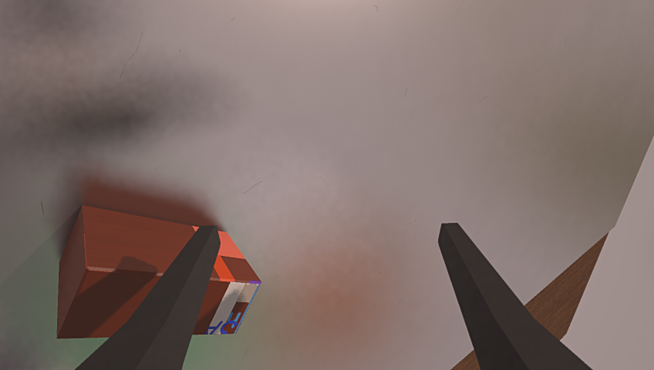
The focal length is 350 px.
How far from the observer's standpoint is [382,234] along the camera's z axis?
280 millimetres

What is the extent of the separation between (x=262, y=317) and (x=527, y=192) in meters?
0.339

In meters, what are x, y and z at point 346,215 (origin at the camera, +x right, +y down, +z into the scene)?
(0.014, 0.022, 0.247)

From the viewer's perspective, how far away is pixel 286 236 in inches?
8.78

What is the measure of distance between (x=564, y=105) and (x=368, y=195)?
273 mm

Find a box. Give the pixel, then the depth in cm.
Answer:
(131, 265), 12.6 cm

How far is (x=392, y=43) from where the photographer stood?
0.211m

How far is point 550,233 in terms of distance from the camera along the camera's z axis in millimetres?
510

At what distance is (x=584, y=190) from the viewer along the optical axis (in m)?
0.524

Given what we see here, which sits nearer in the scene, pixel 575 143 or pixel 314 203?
pixel 314 203

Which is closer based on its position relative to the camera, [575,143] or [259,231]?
[259,231]

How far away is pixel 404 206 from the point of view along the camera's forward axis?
28.2 cm

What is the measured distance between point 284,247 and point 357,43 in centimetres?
13.3

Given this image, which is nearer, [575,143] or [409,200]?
[409,200]

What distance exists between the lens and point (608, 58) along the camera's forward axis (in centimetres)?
39.0

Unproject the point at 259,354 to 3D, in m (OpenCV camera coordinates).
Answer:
(-0.049, 0.124, 0.253)

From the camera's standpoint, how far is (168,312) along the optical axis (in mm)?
81

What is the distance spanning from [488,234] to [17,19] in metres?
0.415
